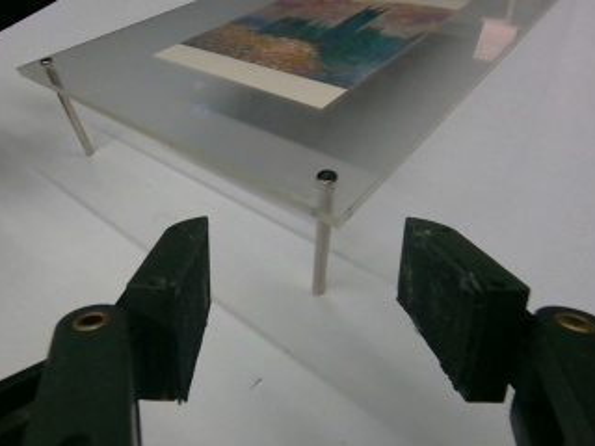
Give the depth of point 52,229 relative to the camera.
around 24.8 cm
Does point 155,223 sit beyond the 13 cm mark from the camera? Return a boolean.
true
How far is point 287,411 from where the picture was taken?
around 16.4 cm
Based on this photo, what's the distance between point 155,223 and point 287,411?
around 13.4 cm
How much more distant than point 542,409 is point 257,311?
around 12.7 cm
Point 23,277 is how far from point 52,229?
around 3.6 cm
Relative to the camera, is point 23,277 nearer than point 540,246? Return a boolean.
false
